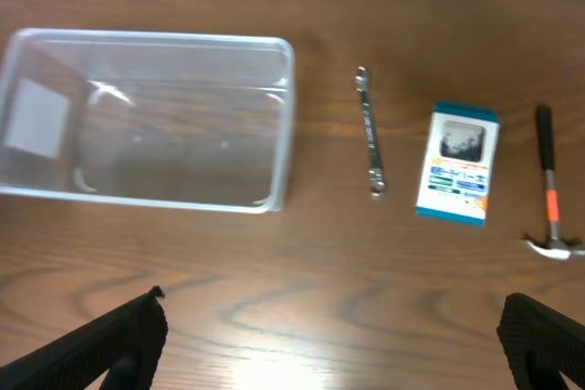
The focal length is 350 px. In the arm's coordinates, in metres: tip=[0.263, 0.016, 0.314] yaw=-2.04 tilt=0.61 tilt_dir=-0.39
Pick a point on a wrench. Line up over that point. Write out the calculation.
Wrench: pixel (377, 180)
Spot straight below the gripper: (345, 273)
Error right in the picture ≈ 0.039 m
Error up in the picture ≈ 0.112 m
Picture right, in the arm's axes = (cos(yaw), sin(yaw)) = (cos(-2.04), sin(-2.04)) = (-0.452, -0.892)
Picture up, in the arm's axes = (-sin(yaw), cos(yaw)) = (0.892, -0.452)
Move = error right * picture right + error up * picture up = 0.039 * (-0.452, -0.892) + 0.112 * (0.892, -0.452) = (0.082, -0.085) m
Goal = tip + move = (0.263, 0.016) + (0.082, -0.085) = (0.345, -0.069) m
Length of the move = sqrt(0.082^2 + (-0.085)^2) = 0.118 m
Lined up before moving (within 0.02 m)? 0.118 >= 0.02, so no
